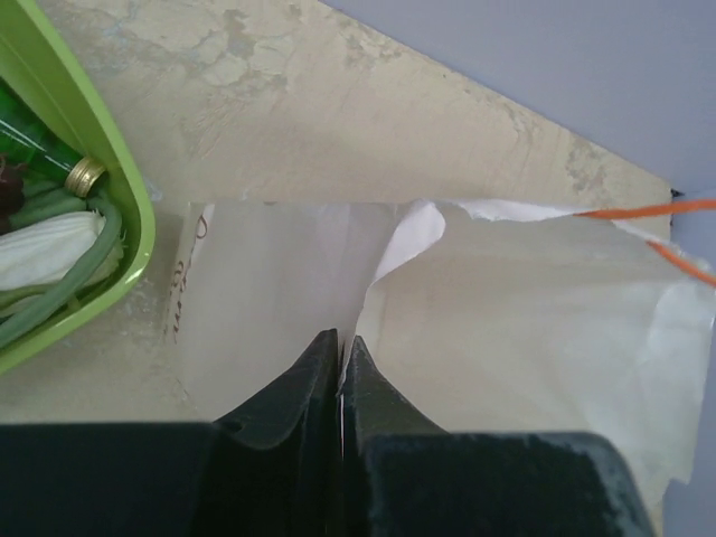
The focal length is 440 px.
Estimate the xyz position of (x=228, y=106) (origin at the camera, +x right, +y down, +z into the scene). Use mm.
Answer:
(-126, -152, 399)

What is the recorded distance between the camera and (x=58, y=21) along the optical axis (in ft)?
1.129

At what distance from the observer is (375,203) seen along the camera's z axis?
45.1 centimetres

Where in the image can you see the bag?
(269, 291)

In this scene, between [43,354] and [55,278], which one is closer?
[55,278]

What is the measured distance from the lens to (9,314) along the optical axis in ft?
0.830

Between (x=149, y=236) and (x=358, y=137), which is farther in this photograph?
(x=358, y=137)

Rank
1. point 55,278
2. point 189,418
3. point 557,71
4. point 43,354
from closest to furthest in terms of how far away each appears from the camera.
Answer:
point 55,278
point 43,354
point 189,418
point 557,71

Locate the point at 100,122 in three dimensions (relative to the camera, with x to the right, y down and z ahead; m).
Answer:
(-0.171, -0.097, 0.279)

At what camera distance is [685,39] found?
44.0 cm

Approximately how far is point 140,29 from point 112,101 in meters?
0.071

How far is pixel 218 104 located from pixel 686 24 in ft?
1.504

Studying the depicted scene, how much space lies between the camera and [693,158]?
0.644 metres

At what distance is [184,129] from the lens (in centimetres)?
37.9

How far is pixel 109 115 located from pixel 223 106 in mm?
130

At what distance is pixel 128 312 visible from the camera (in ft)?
1.137

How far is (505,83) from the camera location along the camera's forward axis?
543mm

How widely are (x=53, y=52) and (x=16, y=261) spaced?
0.134 metres
